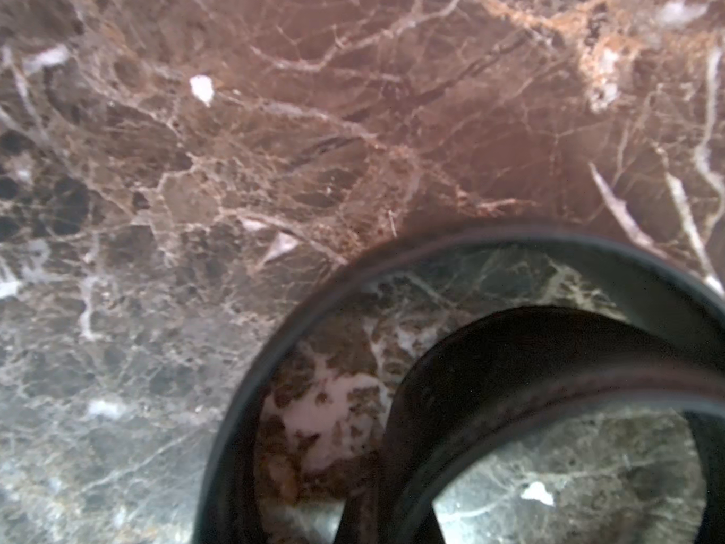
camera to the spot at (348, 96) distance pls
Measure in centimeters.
9.6 cm
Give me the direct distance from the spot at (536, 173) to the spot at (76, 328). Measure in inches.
5.0 in
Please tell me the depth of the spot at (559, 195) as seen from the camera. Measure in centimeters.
9.6 cm
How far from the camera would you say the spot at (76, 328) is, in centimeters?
9.8 cm
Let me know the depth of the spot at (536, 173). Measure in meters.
0.096 m
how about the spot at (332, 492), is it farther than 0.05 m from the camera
Yes
